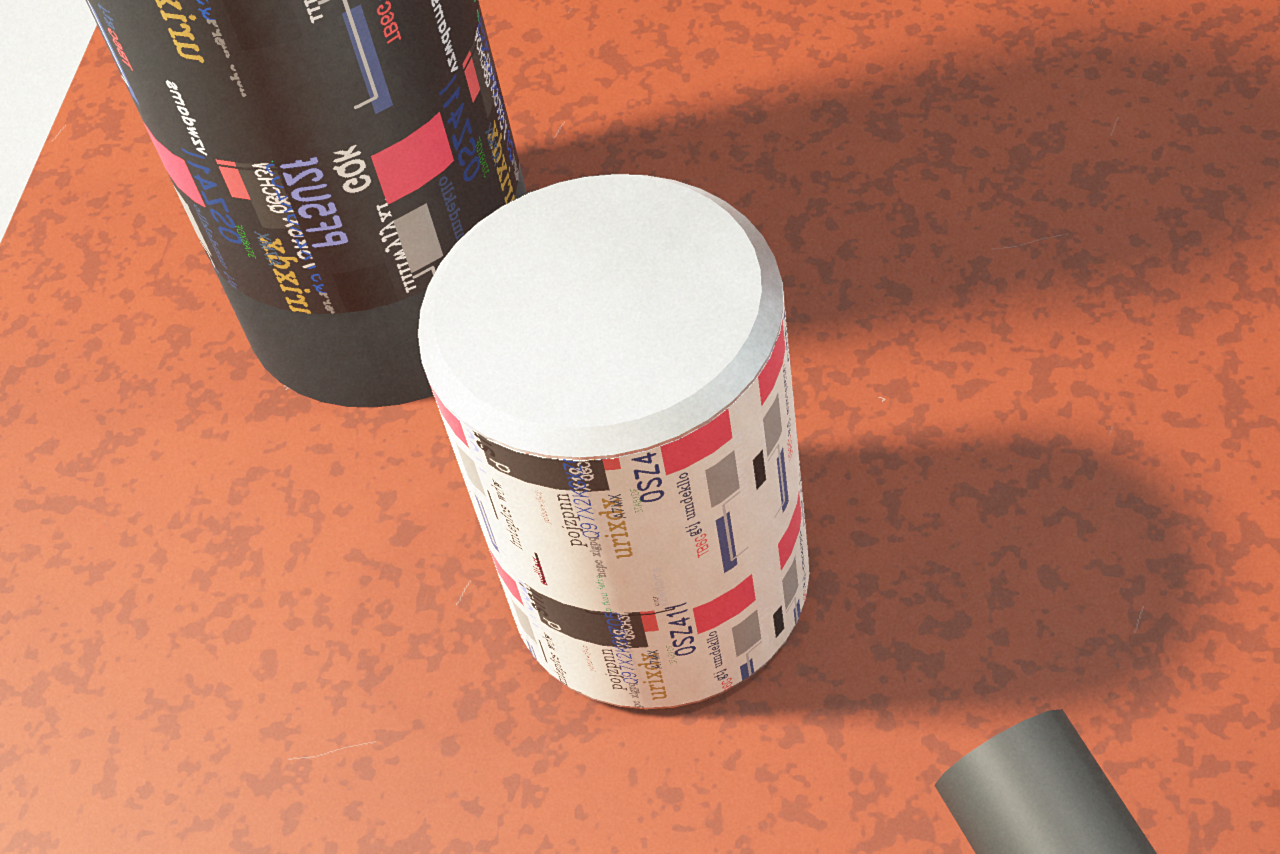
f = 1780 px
**Question:** What's the distance to the can seen at (626, 432) from the camera position? Use centimetres. Reply in plain English.
**Answer:** 33.4 cm from the camera.

**Question:** what's the real distance the can seen at (626, 432) to the spot at (1080, 151)
Use centimetres. Reply in plain English.
**Answer:** They're about 23.2 cm apart.

**Question:** Work out how far the spot at (1080, 151) is from the camera's viewpoint. Use centimetres. Reply in plain English.
**Answer:** Depth: 51.0 cm.

**Question:** Does the spot at (339, 241) appear closer to the camera than the spot at (646, 497) in this picture?
**Answer:** no

**Question:** Is the distance from the camera to the spot at (300, 73) smaller than the distance from the camera to the spot at (877, 163)?
**Answer:** yes

**Question:** How distant is the spot at (255, 614) from the spot at (708, 663)? Use centimetres. Reply in plain English.
**Answer:** That's roughly 12.3 cm.

**Question:** I need to know if the spot at (255, 614) is closer than 20 cm to the camera.
**Answer:** no

**Question:** How much distance separates the camera from the spot at (708, 663)? Use centimetres. Reply in plain English.
**Answer:** 40.4 cm from the camera.

